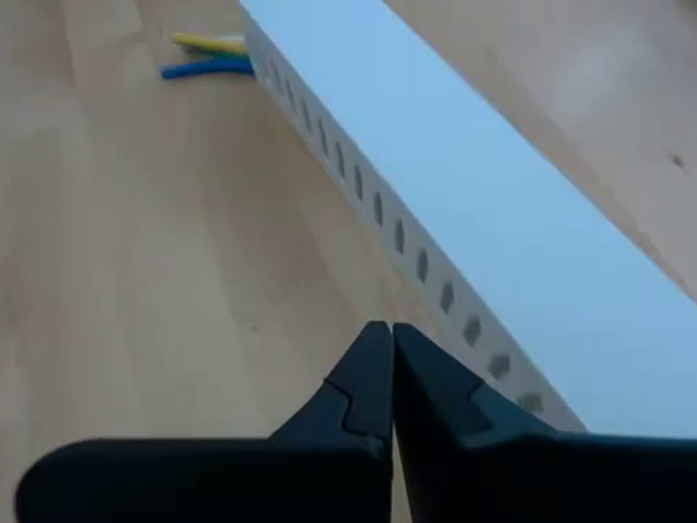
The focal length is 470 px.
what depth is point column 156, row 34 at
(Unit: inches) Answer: 11.0 in.
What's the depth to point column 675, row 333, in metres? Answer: 0.128 m.
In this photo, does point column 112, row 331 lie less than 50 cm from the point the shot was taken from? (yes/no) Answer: Yes.
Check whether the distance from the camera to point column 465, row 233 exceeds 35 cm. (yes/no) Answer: No.
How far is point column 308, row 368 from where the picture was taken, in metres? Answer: 0.186 m.
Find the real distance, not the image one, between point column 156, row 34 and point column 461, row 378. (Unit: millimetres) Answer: 288 mm.
